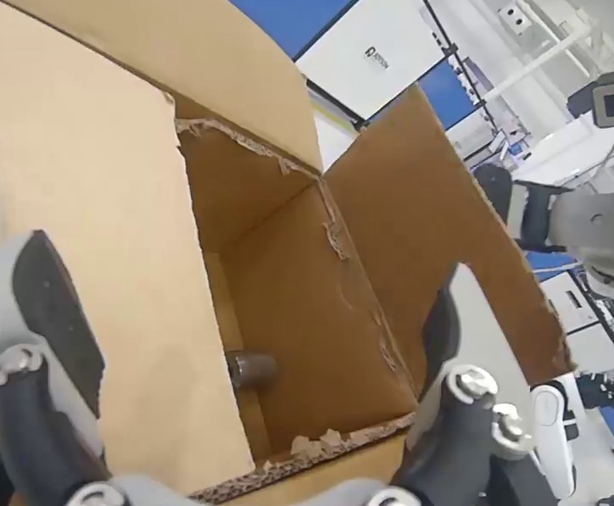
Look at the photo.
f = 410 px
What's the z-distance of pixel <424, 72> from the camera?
12.3 ft
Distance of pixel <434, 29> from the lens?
10.8 ft
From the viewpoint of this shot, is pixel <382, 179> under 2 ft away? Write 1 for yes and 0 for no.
1
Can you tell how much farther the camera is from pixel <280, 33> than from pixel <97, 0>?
8.3 ft
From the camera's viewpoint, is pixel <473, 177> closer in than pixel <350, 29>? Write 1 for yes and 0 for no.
1
